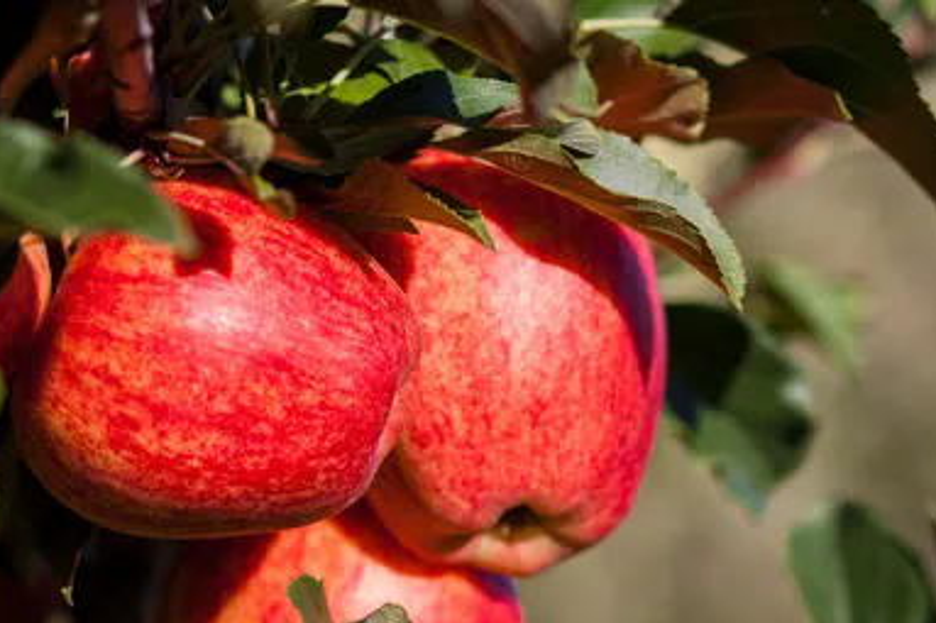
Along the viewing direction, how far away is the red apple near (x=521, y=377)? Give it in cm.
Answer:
The estimated depth of the red apple near (x=521, y=377) from the camera is 43.8 centimeters.
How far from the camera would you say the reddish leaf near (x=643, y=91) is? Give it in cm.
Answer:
The camera sees the reddish leaf near (x=643, y=91) at a depth of 43.8 centimeters.
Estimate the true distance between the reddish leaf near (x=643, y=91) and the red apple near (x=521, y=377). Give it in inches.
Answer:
The actual distance between the reddish leaf near (x=643, y=91) and the red apple near (x=521, y=377) is close to 2.3 inches.
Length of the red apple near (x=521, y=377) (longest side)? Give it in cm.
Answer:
A ruler laid along the red apple near (x=521, y=377) would read about 7.2 centimeters.
